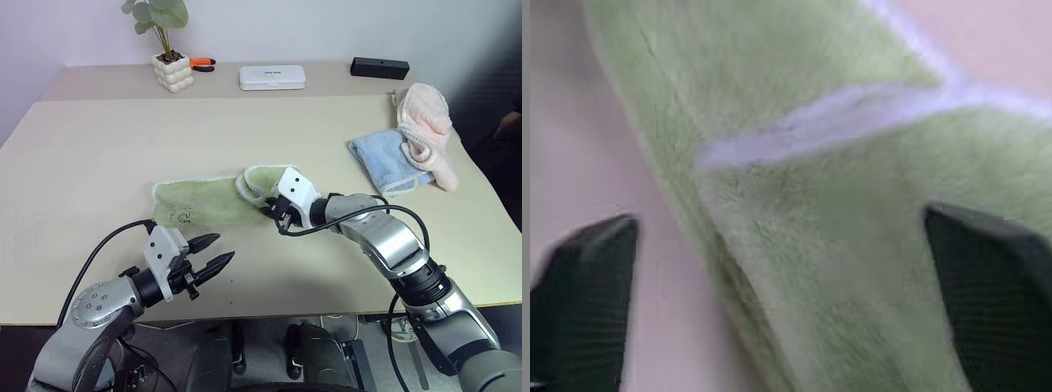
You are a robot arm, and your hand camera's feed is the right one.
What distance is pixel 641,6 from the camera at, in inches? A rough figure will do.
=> Looks like 8 inches.
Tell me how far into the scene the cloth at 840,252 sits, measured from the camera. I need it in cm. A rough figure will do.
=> 14 centimeters from the camera.
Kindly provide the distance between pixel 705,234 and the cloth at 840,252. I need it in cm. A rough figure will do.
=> ~4 centimeters
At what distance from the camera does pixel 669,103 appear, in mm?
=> Maybe 181 millimeters.
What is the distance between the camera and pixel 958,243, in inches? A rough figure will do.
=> It's roughly 4 inches from the lens.
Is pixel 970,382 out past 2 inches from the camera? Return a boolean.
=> True
